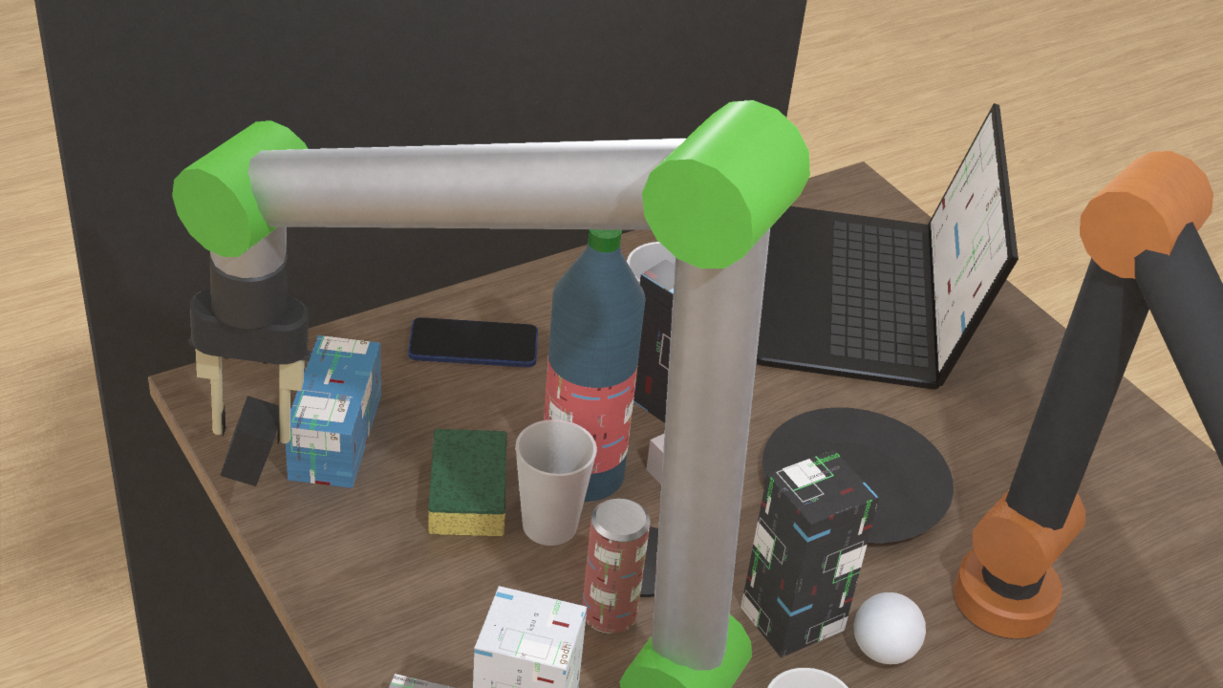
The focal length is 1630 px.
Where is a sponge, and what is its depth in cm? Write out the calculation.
Location: (467, 483)
Edges: (430, 481), (504, 483)
Span in the image = sqrt((504 - 430)^2 + (483 - 481)^2) = 74 px
Real span: about 7.3 cm
Depth = focal length * real span / span in the image = 1630 * 7.3 / 74 = 160.8 cm
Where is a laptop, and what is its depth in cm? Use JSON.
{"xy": [891, 279], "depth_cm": 196.5}
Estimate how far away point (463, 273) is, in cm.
216.9
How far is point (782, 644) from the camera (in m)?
1.512
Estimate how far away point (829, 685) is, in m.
1.418
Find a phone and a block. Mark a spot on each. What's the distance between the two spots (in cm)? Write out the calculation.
Phone: at (473, 342), depth: about 182.1 cm
Block: at (251, 441), depth: about 149.8 cm
Offset in the image plane: about 19.9 cm
Depth offset = 182.1 - 149.8 = 32.3 cm
Distance = sqrt(offset in the image plane^2 + depth offset^2) = sqrt(19.9^2 + 32.3^2) = 37.9 cm
